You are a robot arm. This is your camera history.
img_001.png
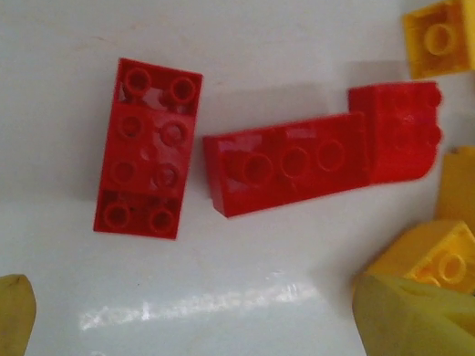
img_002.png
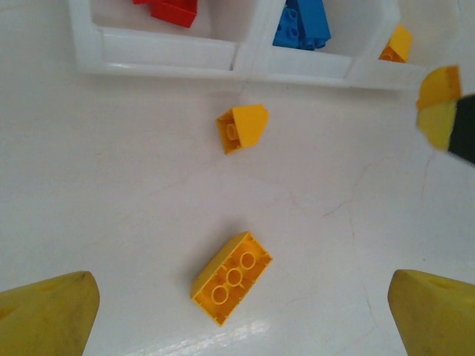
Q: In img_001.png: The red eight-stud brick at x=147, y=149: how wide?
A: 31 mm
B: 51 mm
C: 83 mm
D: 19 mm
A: A: 31 mm
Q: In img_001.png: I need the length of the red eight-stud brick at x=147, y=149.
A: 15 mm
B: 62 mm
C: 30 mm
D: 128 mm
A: B: 62 mm
